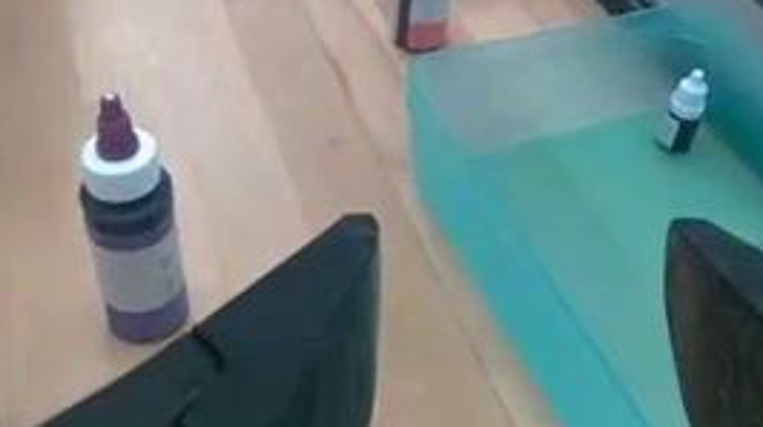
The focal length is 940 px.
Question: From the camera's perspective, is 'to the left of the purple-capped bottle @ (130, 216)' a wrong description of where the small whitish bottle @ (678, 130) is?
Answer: Yes

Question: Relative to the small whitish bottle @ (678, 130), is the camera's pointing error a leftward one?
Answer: Yes

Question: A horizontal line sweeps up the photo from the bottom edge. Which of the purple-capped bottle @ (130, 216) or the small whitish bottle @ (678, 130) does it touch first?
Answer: The purple-capped bottle

